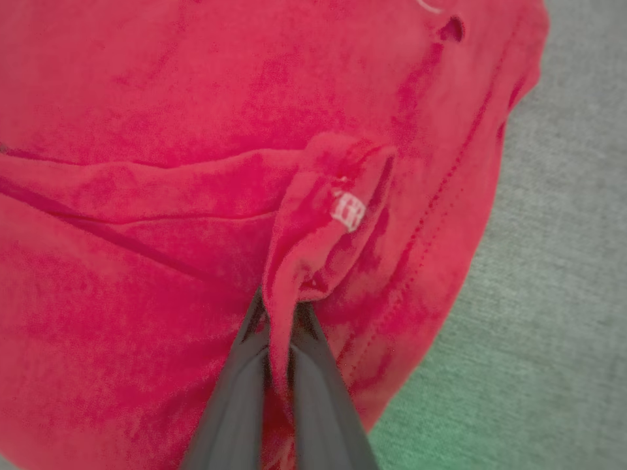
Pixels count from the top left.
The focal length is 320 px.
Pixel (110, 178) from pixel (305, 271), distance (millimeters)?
71 mm.
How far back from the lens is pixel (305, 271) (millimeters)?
83 mm.
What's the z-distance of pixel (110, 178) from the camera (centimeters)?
9.7 cm.
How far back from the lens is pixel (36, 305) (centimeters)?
9.2 cm.
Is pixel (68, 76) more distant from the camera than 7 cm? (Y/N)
Y.
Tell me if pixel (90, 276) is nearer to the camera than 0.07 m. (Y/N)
N.
